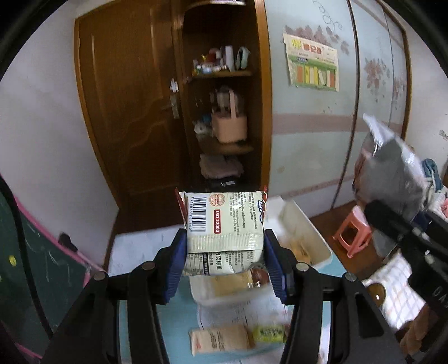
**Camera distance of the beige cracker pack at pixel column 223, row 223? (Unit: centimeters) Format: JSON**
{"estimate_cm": 11.0}

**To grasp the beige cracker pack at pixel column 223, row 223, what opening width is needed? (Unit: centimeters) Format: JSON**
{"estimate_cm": 4.9}

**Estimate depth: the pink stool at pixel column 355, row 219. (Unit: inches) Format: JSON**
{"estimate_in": 36.9}

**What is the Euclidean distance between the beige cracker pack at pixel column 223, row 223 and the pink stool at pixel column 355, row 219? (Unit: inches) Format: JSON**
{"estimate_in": 49.7}

